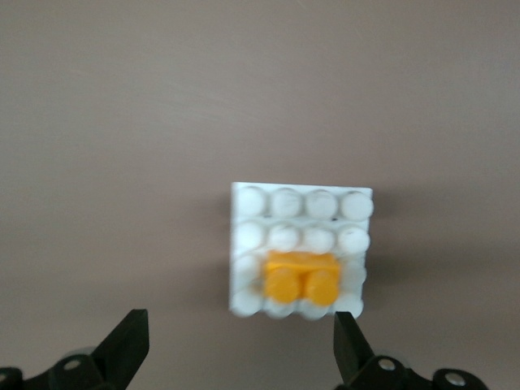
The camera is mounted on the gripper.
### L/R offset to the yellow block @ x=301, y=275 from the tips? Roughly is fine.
Right 43mm

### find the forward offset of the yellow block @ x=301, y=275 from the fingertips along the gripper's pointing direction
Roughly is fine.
102mm

